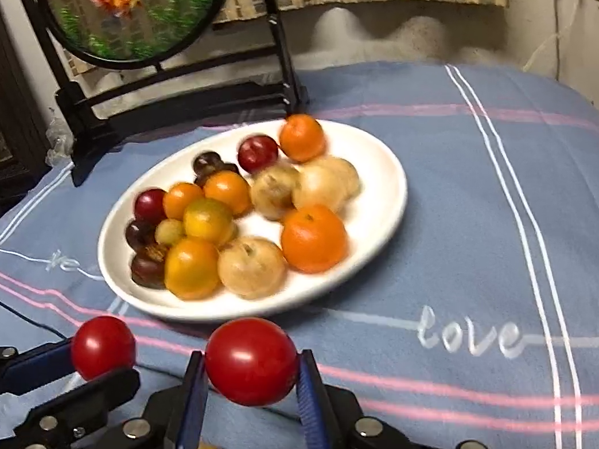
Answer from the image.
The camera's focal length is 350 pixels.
the depth move for the red tomato at (250, 357) to reach the pale fruit at (253, 266), relative to the camera, is farther
Since the white plate at (387, 178) won't move, the pale fruit at (253, 266) must go to the right in the image to meet it.
As the camera sees it, getting the orange fruit at (314, 235) to the pale fruit at (253, 266) takes a move of 0.037 m to the left, 0.019 m down and 0.001 m back.
Since the red tomato at (250, 357) won't move, the white plate at (387, 178) must go to the left in the image to meet it.
Sliding the pale fruit at (253, 266) over to the white plate at (387, 178) would move it in the image in this vertical direction: up.
Along the camera's depth axis, the red tomato at (250, 357) relative to the white plate at (387, 178) is closer.
In image terms, the vertical direction the red tomato at (250, 357) must move to reach the orange fruit at (314, 235) is up.
